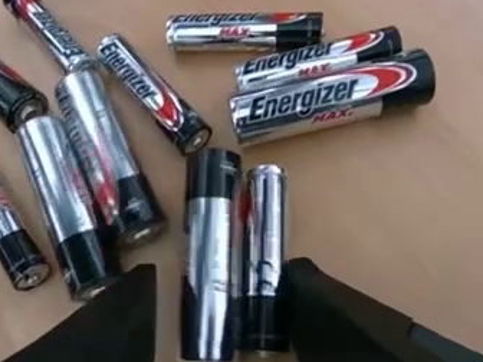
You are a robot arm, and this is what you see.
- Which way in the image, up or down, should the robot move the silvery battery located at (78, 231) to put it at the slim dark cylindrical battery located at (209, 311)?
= down
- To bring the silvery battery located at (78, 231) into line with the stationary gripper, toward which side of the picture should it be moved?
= right
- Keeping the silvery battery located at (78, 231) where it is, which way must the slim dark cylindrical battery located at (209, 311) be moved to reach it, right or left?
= left
